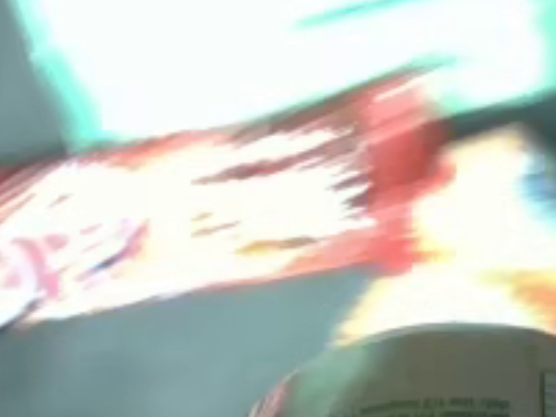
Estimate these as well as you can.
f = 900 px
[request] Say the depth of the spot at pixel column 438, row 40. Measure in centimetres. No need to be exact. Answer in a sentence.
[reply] The spot at pixel column 438, row 40 sits about 25 cm away.
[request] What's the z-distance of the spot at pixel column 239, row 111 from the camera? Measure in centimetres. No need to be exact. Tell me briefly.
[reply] Around 25 cm.
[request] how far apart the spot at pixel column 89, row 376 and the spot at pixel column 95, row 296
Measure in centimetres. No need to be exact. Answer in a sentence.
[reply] They're about 4 cm apart.
